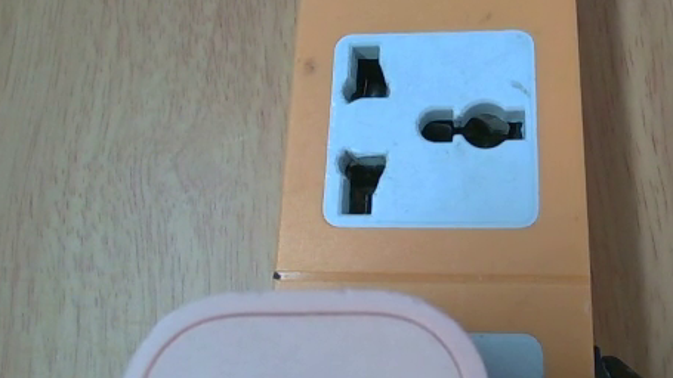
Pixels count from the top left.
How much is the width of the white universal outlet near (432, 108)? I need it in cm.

About 3 cm.

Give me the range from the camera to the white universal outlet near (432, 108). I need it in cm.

It's roughly 10 cm from the lens.

